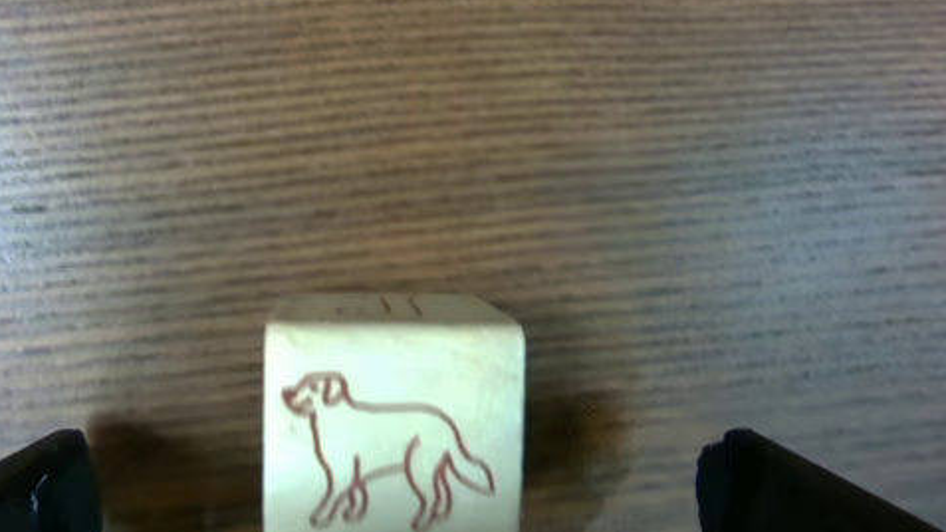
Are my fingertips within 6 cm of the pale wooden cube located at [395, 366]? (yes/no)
Yes.
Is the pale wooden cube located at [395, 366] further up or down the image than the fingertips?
Up.
